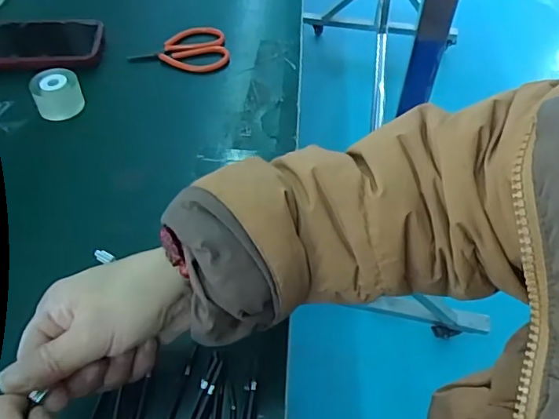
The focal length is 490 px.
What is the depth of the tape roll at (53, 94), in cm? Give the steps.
Edge pixels: (48, 69), (65, 120)
Physical span ~ 5.7 cm
Span in the image = sqrt((65 - 48)**2 + (120 - 69)**2) = 54 px
Depth = focal length * physical span / span in the image = 490 * 5.7 / 54 = 51.7 cm
